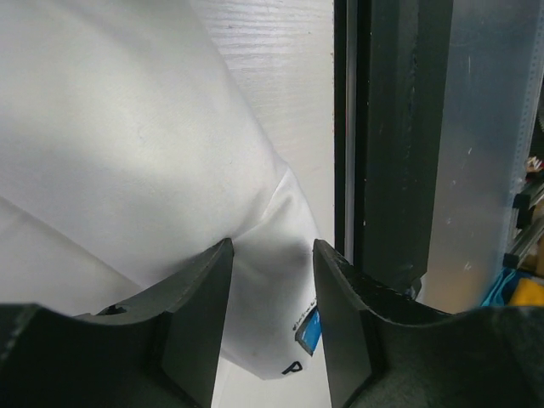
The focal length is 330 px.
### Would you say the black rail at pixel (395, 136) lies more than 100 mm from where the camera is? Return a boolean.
True

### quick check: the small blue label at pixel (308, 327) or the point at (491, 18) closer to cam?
The small blue label at pixel (308, 327) is in front.

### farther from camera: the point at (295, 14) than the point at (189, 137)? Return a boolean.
True

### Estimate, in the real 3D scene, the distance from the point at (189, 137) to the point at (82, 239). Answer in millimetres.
About 56 mm, straight-line.

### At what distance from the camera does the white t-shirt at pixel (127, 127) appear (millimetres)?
The camera is 118 mm from the white t-shirt at pixel (127, 127).

